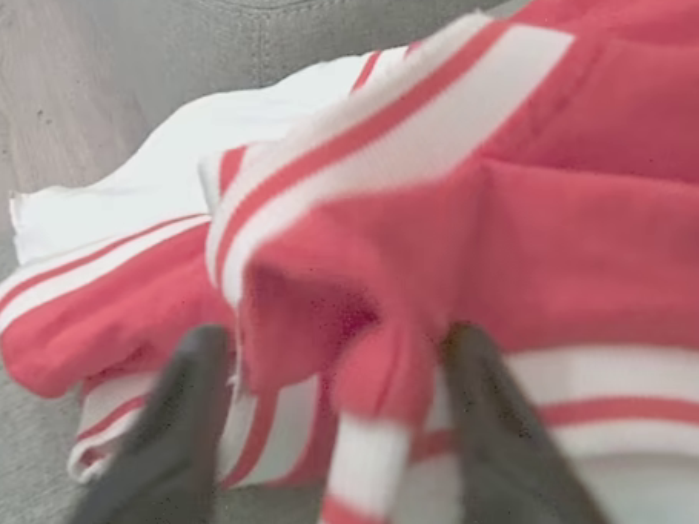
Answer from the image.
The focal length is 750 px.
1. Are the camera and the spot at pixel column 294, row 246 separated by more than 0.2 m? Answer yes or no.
no
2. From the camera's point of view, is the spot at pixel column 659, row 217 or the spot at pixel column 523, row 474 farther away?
the spot at pixel column 659, row 217
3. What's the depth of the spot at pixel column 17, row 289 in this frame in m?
about 0.169 m
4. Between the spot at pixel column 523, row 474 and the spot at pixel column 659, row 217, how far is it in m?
about 0.054 m
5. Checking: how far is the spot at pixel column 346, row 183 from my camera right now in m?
about 0.110 m
